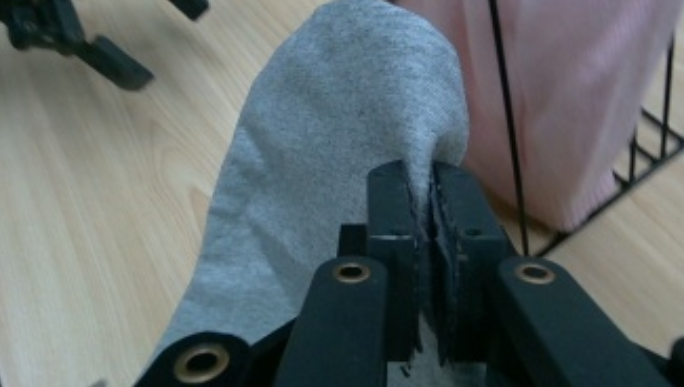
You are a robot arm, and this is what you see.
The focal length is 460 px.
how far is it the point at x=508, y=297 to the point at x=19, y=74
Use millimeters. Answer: Approximately 437 mm
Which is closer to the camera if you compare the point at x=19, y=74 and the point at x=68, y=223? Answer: The point at x=68, y=223
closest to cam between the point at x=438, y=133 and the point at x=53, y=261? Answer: The point at x=438, y=133
